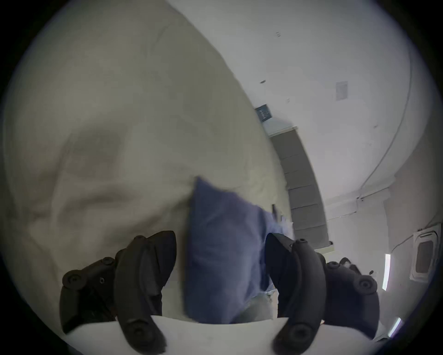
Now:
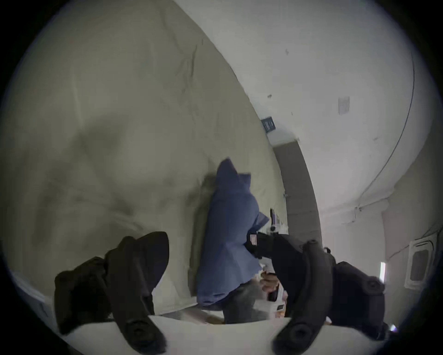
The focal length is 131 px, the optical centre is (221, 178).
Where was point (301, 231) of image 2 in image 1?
[306, 226]
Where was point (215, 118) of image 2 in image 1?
[188, 92]
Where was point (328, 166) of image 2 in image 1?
[329, 155]
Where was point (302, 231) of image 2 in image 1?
[307, 226]
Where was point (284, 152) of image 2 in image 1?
[283, 142]
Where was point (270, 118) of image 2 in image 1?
[265, 106]
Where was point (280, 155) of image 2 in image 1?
[279, 145]
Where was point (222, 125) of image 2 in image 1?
[200, 101]
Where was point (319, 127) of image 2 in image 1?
[317, 114]
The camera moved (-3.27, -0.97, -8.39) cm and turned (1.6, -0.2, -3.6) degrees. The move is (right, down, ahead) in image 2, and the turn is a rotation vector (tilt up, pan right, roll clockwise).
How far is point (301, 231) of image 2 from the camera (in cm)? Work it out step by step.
Same point in image 1: (306, 226)
Lens distortion: too large to triangulate
Depth by eye ≈ 84.1 cm
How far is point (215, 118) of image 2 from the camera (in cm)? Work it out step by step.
Same point in image 1: (188, 92)
Lens distortion: too large to triangulate
Depth by eye ≈ 27.6 cm
